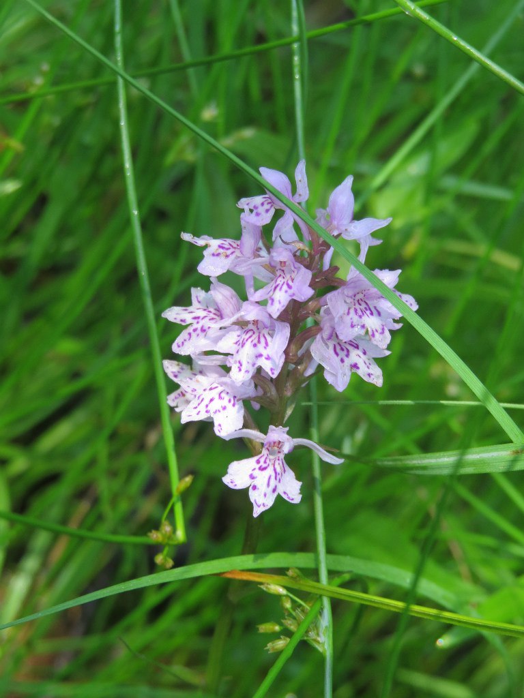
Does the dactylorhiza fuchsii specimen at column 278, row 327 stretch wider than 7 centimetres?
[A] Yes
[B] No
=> B
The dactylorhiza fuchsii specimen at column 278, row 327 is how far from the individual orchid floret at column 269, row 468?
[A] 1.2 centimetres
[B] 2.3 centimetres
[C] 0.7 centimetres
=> B
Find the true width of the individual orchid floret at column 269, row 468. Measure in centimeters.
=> 1.5 centimetres
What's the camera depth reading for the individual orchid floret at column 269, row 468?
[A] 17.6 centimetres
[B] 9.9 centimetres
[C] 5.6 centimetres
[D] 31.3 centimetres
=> A
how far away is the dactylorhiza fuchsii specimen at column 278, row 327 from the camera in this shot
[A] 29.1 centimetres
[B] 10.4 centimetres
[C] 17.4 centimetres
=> C
